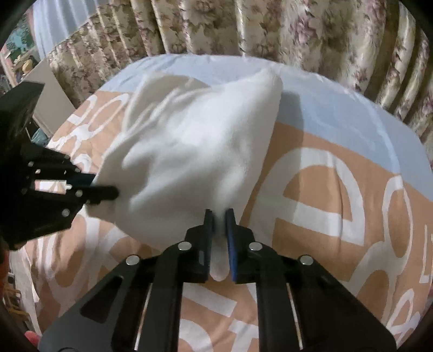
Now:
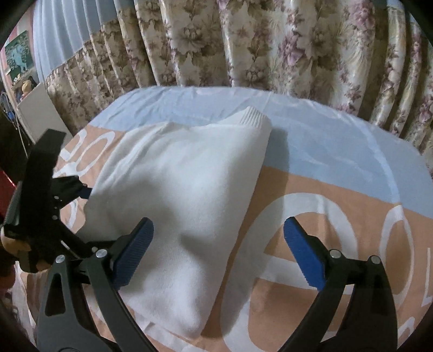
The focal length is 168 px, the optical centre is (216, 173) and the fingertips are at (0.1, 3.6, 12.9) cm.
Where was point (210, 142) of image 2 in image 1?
[227, 96]
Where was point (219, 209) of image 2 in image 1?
[241, 151]
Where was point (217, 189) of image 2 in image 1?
[238, 134]
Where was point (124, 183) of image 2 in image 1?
[144, 134]
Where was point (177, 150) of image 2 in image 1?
[195, 104]
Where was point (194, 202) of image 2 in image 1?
[215, 146]
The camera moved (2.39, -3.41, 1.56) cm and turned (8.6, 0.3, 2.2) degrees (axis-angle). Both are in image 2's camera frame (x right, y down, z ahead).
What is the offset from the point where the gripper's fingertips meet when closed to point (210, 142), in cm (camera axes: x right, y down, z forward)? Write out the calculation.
In image 1: (227, 96)
Lens distortion: too large to triangulate
Depth by eye ≈ 20.7 cm
Right of the camera = (x - centre x) · depth / focal length = (210 - 216) · 20.7 / 168 = -0.7 cm
Down from the camera = (y - centre y) · depth / focal length = (142 - 173) · 20.7 / 168 = -3.8 cm
From the fingertips = (right, down, depth) - fingertips = (-0.7, -3.8, 20.7) - (0.1, 3.6, 12.9) = (-0.8, -7.4, 7.8) cm
Between the fingers? no
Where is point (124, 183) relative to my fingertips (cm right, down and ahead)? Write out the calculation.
In image 1: (144, 134)
Lens distortion: too large to triangulate
Depth by eye ≈ 17.8 cm
Right of the camera ≈ -11.1 cm
Down from the camera ≈ 1.2 cm
From the fingertips = (right, down, depth) - fingertips = (-11.1, 1.2, 17.8) - (0.1, 3.6, 12.9) = (-11.2, -2.4, 4.9) cm
Between the fingers? no
